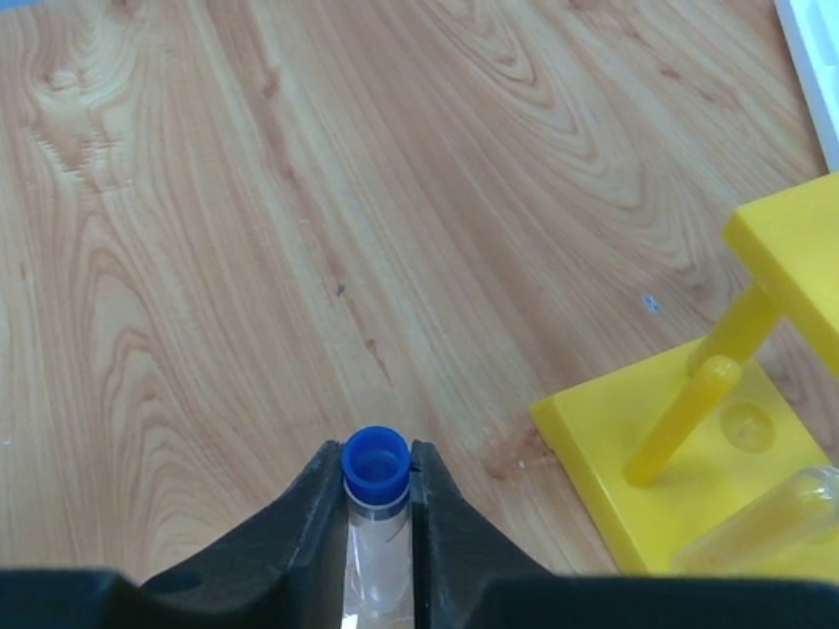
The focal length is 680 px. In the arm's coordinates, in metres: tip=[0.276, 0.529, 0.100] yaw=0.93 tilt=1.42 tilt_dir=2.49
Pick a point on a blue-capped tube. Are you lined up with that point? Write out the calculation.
Blue-capped tube: pixel (374, 458)
Spot straight below the gripper: (385, 558)
Gap right in the picture ≈ -0.001 m
Gap up in the picture ≈ -0.009 m, ignoring height (the point only appears above the landing spot because of the viewpoint)
Picture right, in the arm's axes = (cos(yaw), sin(yaw)) = (cos(0.93), sin(0.93)) = (0.598, 0.802)
Picture up, in the arm's axes = (-sin(yaw), cos(yaw)) = (-0.802, 0.598)
Move = gap right × picture right + gap up × picture up = -0.001 × (0.598, 0.802) + (-0.009) × (-0.802, 0.598) = (0.007, -0.006) m
Goal = tip + move = (0.276, 0.529) + (0.007, -0.006) = (0.283, 0.523) m
Length of the move = √(0.007² + (-0.006)²) = 0.009 m
Lined up (within 0.02 m)? 0.009 < 0.02, so yes
